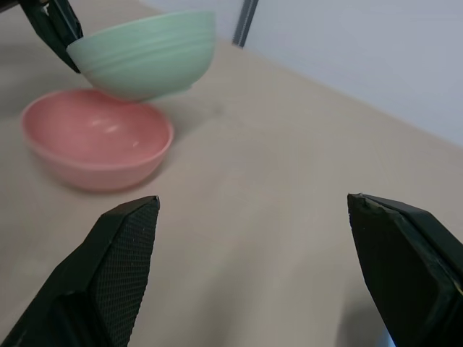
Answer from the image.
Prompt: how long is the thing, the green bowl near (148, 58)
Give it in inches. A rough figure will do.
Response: approximately 5 in

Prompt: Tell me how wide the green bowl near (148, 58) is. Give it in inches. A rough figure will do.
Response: approximately 3 in

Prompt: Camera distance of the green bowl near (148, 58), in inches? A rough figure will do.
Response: approximately 9 in

